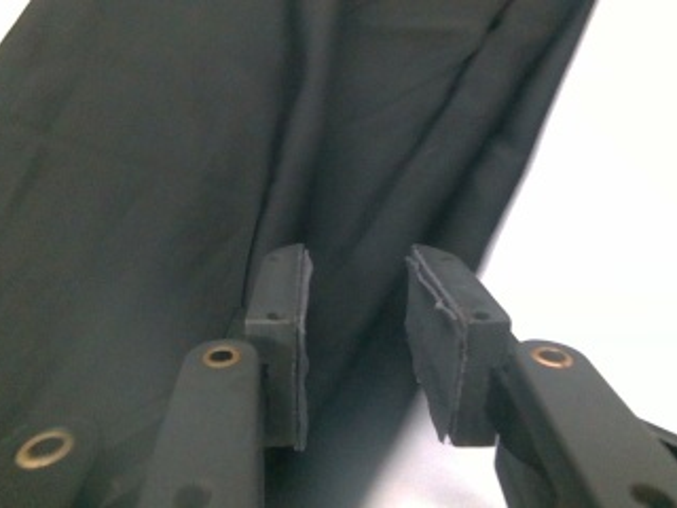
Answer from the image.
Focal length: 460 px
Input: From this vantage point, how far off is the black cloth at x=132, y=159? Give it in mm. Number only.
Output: 174
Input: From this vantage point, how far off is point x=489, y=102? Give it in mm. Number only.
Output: 164
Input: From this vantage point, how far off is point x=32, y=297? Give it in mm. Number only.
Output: 158
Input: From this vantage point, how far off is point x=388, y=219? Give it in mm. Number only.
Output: 151
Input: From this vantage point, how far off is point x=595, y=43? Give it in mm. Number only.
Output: 171
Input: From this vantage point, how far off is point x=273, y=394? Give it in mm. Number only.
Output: 74
